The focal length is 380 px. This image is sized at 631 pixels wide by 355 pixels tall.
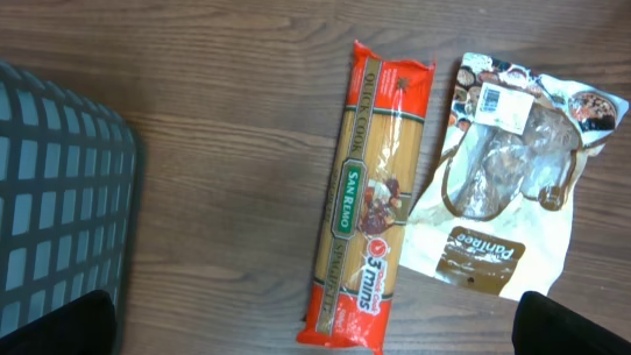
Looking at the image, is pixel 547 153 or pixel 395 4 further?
pixel 395 4

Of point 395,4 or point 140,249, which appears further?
point 140,249

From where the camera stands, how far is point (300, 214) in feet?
1.364

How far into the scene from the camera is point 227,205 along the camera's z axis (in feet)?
1.391

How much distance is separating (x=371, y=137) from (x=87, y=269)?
28.5cm

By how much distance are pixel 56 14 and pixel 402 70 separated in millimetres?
409

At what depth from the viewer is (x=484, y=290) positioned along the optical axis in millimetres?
385

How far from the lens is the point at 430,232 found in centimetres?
38.8

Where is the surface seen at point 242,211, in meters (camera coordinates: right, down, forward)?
(-0.081, 0.038, 0.422)

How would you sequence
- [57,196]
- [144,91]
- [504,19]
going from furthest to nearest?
[144,91] → [504,19] → [57,196]

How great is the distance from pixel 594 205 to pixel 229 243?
1.266 ft

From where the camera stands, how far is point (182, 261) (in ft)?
1.412

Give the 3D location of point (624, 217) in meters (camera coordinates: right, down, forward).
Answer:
(0.314, 0.040, 0.384)

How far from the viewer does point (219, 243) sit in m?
0.425

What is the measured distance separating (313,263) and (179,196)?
170 millimetres

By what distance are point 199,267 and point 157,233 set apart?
63 mm

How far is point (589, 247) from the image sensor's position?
388mm

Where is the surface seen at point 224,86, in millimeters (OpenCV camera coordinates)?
(-102, -102, 422)

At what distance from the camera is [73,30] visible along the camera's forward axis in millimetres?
439

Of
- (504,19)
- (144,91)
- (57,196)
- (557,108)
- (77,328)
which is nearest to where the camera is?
(77,328)

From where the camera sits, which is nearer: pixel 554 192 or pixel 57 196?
pixel 57 196

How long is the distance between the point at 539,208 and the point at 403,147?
0.145 m

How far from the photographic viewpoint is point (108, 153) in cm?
33.4
